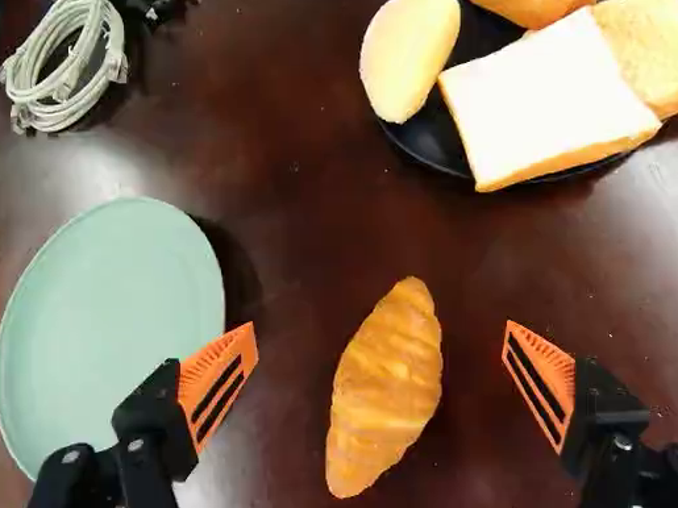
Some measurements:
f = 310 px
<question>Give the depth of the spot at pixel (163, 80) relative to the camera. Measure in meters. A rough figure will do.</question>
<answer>It's about 0.40 meters away.</answer>
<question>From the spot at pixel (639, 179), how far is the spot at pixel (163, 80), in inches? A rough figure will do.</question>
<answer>approx 19 inches</answer>
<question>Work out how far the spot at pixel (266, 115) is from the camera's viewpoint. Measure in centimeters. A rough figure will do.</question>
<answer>The spot at pixel (266, 115) sits about 33 centimeters away.</answer>
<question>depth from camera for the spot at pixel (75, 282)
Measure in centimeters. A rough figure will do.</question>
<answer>Roughly 34 centimeters.</answer>
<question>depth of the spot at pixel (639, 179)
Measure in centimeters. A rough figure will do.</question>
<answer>Maybe 20 centimeters.</answer>
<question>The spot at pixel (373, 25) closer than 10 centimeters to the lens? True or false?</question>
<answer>false</answer>
